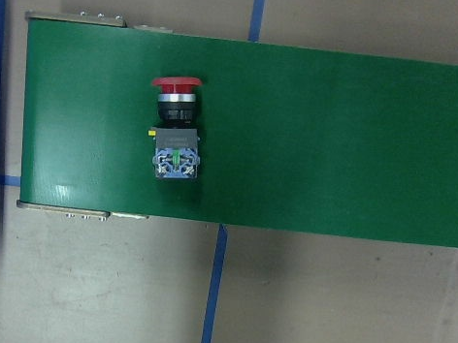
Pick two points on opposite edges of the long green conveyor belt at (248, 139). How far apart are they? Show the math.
Physical size ≈ 14.7 cm
Edges: (240, 224), (259, 43)
Apparent size = √((259 − 240)² + (224 − 43)²) = 182 px
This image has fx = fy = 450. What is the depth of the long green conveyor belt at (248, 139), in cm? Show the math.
Distance from the camera = focal length × physical size / apparent size = 450 × 14.7 / 182 = 36.3 cm
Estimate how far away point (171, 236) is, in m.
0.46
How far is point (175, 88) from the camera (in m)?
0.36
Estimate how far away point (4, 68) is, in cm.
43.3
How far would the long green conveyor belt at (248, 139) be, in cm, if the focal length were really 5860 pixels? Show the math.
Distance from the camera = focal length × physical size / apparent size = 5860 × 14.7 / 182 = 473.3 cm
